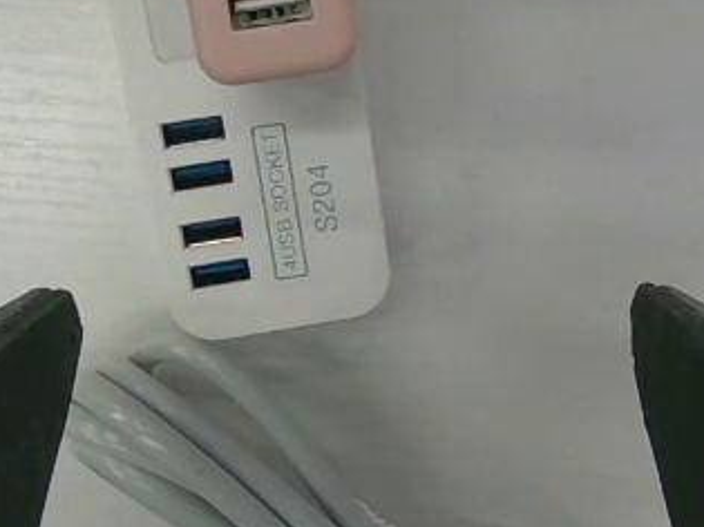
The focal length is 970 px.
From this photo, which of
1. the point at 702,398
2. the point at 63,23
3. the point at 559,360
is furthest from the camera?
the point at 559,360

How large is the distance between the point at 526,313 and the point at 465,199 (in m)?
0.035

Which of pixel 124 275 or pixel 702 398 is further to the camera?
pixel 124 275

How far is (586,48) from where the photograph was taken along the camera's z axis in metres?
0.229

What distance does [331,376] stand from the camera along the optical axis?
249mm

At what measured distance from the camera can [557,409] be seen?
258 mm

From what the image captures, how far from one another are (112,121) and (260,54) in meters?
0.087

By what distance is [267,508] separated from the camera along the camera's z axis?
0.721 feet

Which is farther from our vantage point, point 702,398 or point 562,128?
point 562,128

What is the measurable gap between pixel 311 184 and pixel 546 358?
0.088m

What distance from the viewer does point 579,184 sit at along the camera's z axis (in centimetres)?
23.9

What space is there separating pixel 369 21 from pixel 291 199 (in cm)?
5.0

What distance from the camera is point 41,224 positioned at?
9.10 inches

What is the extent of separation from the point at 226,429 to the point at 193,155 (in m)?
0.066

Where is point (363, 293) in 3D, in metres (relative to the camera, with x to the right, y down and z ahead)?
(0.003, 0.006, 0.211)

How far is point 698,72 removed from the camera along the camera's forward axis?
0.233m

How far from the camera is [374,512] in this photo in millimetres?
262

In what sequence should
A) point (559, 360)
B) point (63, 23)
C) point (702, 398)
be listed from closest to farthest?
point (702, 398) < point (63, 23) < point (559, 360)

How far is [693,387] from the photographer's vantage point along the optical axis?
122 mm

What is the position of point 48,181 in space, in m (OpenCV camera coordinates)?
(-0.072, -0.020, 0.228)

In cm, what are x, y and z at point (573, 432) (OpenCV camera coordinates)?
(5.9, 4.4, 26.0)

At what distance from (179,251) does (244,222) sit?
0.60 inches
